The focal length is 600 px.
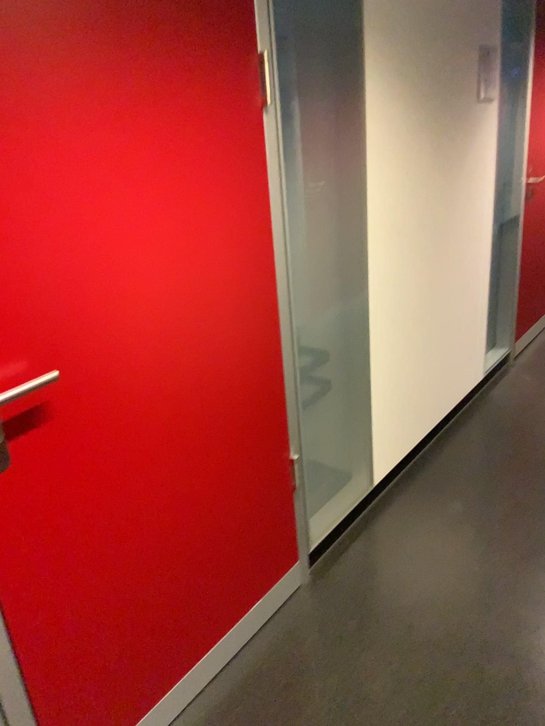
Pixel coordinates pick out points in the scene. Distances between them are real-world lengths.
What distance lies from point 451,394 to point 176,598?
1.92 meters

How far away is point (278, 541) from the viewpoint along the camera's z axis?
76.3 inches

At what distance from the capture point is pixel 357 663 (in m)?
1.74

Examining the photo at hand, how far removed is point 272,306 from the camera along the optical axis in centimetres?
172

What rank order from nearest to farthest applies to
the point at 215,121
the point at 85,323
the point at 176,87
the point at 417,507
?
the point at 85,323, the point at 176,87, the point at 215,121, the point at 417,507

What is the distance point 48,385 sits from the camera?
3.80 feet

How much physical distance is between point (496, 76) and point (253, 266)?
6.53 feet

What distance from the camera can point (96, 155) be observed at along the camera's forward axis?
1.17 m

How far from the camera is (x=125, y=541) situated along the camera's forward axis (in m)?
1.39

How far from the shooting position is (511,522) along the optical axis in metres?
2.29

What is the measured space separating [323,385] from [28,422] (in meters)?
1.10

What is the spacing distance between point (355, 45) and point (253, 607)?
183cm

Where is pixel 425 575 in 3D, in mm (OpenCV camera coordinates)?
(527, 753, 2053)

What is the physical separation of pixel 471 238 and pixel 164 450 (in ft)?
6.64

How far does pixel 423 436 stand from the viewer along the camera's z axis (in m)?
2.83

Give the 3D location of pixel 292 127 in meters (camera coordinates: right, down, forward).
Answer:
(0.06, -0.64, 1.68)

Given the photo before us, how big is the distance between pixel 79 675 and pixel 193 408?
0.64 m

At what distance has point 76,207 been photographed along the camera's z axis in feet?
3.77

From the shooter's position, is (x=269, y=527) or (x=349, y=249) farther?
(x=349, y=249)

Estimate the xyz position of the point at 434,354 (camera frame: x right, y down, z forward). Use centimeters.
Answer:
(75, 0, 276)

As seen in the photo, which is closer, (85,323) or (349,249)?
(85,323)

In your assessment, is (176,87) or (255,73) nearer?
(176,87)

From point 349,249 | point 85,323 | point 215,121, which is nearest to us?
point 85,323
